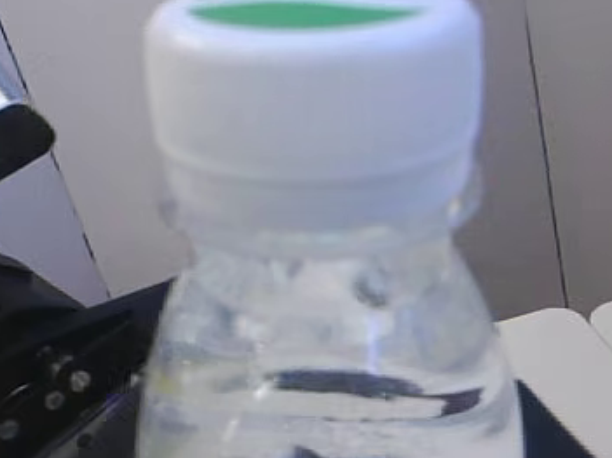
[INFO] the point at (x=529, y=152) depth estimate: 113 centimeters.
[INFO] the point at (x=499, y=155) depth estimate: 114 centimeters.
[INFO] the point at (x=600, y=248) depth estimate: 120 centimeters.
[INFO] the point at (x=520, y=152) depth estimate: 113 centimeters.
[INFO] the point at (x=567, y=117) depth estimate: 110 centimeters.
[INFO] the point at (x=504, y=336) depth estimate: 79 centimeters.
